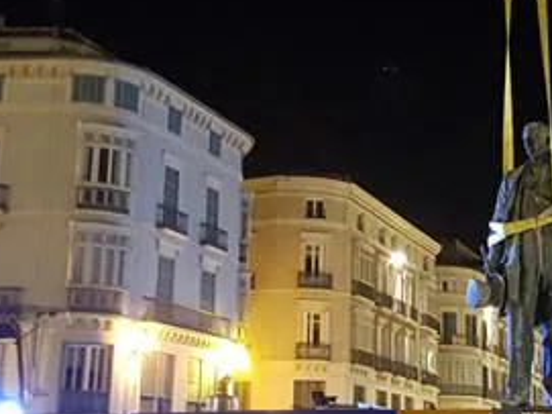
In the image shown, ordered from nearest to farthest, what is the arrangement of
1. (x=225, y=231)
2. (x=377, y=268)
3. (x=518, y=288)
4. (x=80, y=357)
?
(x=518, y=288) → (x=80, y=357) → (x=225, y=231) → (x=377, y=268)

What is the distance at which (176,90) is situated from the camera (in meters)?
54.2

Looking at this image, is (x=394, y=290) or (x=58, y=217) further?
(x=394, y=290)

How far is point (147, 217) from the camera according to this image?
52.2 metres

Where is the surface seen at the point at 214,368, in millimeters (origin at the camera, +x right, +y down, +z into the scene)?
(-2771, 7339, 56243)

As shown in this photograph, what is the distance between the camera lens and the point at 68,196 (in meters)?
49.8

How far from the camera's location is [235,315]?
5920cm

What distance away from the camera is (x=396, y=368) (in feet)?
250

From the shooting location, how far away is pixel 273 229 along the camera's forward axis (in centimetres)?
6787

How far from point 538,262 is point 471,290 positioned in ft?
2.62

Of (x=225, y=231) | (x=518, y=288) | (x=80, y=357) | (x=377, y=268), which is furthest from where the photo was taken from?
(x=377, y=268)

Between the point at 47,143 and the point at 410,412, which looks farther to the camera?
the point at 47,143

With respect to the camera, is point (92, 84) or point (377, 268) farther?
point (377, 268)

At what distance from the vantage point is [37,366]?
1885 inches

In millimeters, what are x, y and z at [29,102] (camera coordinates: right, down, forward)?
(-10162, -4304, 50700)

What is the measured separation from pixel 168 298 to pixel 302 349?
606 inches

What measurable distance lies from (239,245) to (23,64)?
50.0ft

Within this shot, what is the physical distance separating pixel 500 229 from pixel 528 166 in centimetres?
71

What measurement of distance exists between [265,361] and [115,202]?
1903cm

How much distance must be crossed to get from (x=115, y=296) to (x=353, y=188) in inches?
912

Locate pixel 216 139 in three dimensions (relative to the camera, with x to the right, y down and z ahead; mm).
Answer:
(-2832, -3240, 58654)

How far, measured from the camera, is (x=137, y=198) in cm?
5172

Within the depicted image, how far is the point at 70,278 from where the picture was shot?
49.1 metres
